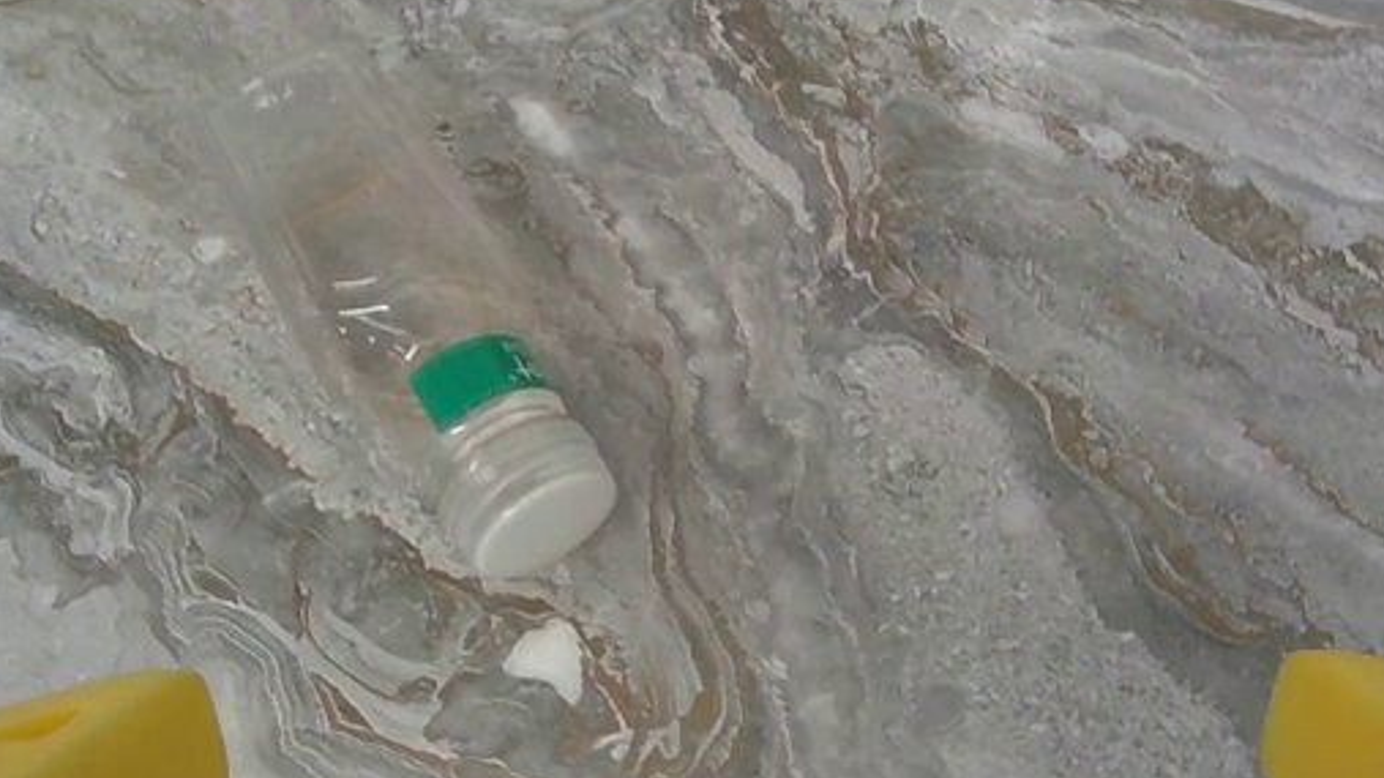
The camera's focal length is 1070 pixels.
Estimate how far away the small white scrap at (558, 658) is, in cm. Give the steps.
Physical size ≈ 1.8 cm
Opposite edges: (518, 639), (582, 669)
Size in pixels = √((582 - 518)² + (669 - 639)²) = 71 px
Depth = focal length × physical size / size in pixels = 1070 × 1.8 / 71 = 27.1 cm
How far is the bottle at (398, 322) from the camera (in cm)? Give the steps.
Physical size ≈ 6.6 cm
Opposite edges: (320, 372), (507, 254)
Size in pixels = √((507 - 320)² + (372 - 254)²) = 221 px
Depth = focal length × physical size / size in pixels = 1070 × 6.6 / 221 = 32.0 cm
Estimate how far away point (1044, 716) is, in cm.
25.5
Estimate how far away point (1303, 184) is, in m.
0.335
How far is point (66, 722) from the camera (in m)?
0.080
